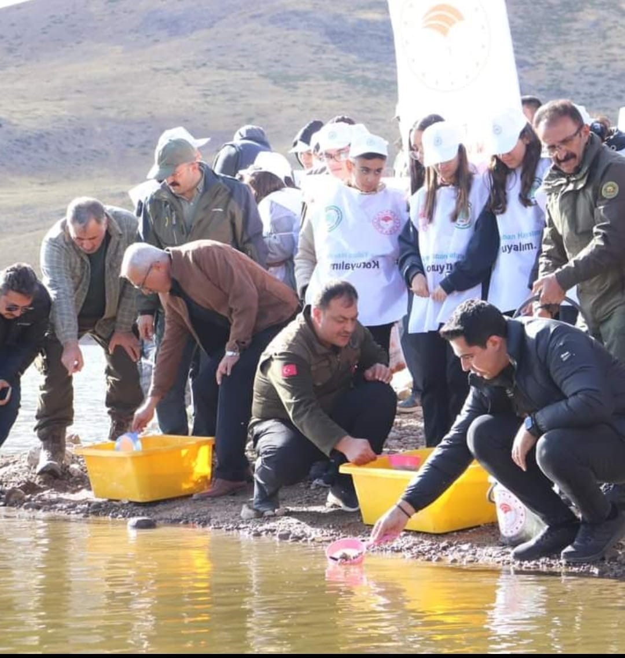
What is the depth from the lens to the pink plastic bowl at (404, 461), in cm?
1115.6
